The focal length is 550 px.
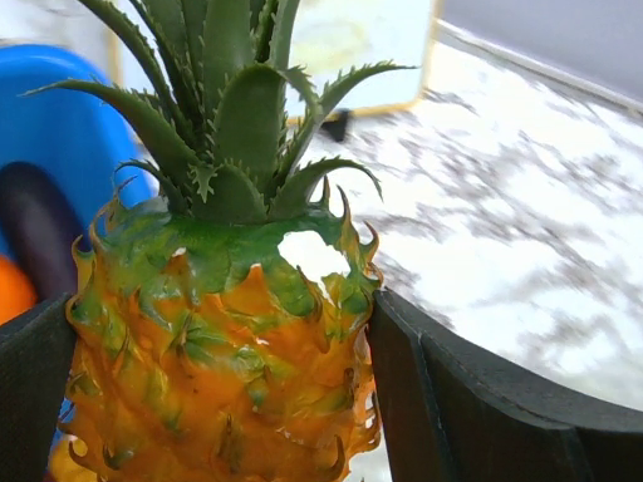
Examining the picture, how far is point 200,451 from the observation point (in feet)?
0.404

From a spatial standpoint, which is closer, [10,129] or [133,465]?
[133,465]

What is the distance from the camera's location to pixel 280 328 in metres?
0.123

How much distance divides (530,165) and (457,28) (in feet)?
0.594

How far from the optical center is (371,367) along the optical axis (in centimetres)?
13.6

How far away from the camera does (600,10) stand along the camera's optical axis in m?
0.643

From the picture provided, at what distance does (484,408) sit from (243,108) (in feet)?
0.248

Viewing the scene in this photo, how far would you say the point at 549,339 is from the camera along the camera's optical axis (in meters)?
0.565

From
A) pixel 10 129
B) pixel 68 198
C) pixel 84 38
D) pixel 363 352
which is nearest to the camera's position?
pixel 363 352

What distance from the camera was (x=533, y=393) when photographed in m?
0.084

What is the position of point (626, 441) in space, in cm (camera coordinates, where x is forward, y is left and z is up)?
(4.9, -2.5, -1.7)

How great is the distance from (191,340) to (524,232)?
0.535 metres

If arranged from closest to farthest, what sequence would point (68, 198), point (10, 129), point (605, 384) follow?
point (10, 129) < point (68, 198) < point (605, 384)

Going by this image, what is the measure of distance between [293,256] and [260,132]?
0.030 meters

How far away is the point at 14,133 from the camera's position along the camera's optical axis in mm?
314

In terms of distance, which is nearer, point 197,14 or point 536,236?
point 197,14

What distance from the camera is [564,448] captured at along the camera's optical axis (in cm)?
5.8

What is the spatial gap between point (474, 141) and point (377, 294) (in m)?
0.506

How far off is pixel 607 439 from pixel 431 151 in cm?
54.1

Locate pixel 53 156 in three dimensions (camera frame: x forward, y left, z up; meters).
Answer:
(0.333, 0.174, 0.055)

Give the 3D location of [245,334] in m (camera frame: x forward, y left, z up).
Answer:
(0.120, 0.017, -0.021)

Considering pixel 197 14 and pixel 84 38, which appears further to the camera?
pixel 84 38

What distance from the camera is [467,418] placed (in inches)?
3.19
